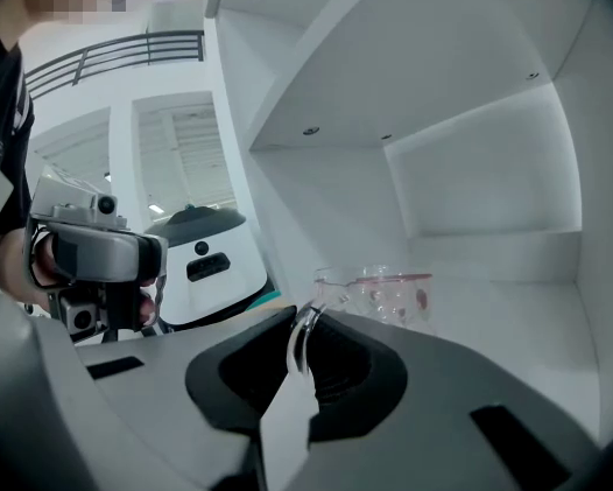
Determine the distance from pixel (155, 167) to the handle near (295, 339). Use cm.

~323.3 cm

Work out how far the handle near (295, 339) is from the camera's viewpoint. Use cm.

Roughly 10.2 cm from the viewpoint.

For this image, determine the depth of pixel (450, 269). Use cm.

It's about 23.1 cm away.

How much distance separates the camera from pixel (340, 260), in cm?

Maybe 19.9 cm.

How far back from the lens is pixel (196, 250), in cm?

Around 60.1 cm.

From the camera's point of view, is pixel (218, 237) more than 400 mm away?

yep

